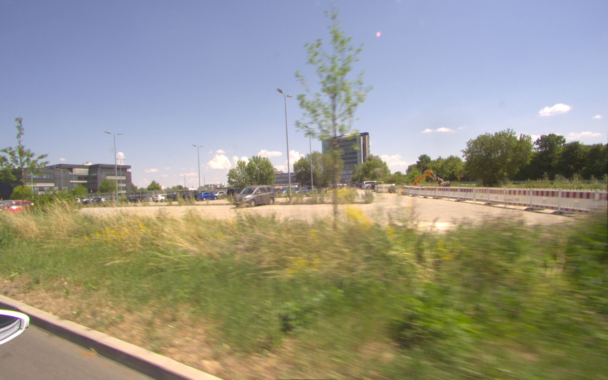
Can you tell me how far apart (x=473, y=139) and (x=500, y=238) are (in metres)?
43.5

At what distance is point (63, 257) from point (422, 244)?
6.92m

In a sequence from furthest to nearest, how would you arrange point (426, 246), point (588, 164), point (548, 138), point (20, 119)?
point (548, 138)
point (588, 164)
point (20, 119)
point (426, 246)

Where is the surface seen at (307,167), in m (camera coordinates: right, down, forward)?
(0.58, -5.70, 66.30)

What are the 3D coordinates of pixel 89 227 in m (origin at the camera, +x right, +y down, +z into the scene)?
(-6.12, 0.88, 8.86)

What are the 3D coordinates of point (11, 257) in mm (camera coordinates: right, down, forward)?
(-6453, 1314, 6856)

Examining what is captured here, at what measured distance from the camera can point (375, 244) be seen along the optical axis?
4539 millimetres

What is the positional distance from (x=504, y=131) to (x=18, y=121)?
46.1 meters

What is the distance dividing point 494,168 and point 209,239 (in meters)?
46.0

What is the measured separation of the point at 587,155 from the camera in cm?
5851

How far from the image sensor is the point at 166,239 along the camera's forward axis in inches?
251

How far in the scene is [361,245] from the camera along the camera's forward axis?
459cm

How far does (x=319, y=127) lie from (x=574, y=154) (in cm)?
7584

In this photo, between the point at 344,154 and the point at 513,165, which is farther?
the point at 513,165

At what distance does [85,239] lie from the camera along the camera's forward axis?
7.45m

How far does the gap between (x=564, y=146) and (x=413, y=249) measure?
8331cm

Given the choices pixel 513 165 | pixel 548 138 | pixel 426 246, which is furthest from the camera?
pixel 548 138

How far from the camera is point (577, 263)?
3837 mm

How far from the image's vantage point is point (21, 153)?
45.0ft

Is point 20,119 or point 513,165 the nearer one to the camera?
point 20,119

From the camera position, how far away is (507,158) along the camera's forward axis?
131ft

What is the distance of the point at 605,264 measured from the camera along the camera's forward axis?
10.8 ft
